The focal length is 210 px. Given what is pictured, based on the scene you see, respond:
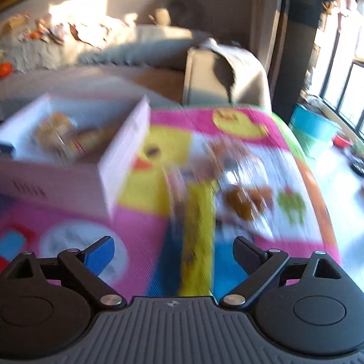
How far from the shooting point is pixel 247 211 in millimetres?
214

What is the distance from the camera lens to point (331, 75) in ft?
8.236

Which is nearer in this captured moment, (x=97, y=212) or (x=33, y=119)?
(x=97, y=212)

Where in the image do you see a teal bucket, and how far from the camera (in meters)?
[315,129], 1.068 meters

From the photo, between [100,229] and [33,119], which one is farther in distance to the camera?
[33,119]

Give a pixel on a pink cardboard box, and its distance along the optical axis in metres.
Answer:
[125, 140], 0.231 metres

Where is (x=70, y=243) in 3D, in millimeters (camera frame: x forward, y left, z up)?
(179, 110, -60)

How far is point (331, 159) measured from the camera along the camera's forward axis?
5.412ft

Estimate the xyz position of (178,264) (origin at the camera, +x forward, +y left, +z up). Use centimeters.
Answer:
(18.2, 0.3, -7.6)

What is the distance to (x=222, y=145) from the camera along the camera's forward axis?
0.279 m

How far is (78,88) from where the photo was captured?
29.90 inches

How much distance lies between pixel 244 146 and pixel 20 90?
3.782 ft

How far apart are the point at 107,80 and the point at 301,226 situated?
3.064 ft

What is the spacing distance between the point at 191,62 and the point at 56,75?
865mm

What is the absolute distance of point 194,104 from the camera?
68.9cm

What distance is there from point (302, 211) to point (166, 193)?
0.182m

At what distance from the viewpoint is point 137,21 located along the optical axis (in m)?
1.154

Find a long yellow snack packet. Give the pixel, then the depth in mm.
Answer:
[196,238], 178 mm

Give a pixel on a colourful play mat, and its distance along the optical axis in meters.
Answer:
(141, 223), 0.212 meters

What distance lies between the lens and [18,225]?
177 millimetres

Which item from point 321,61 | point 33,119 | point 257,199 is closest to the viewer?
point 257,199
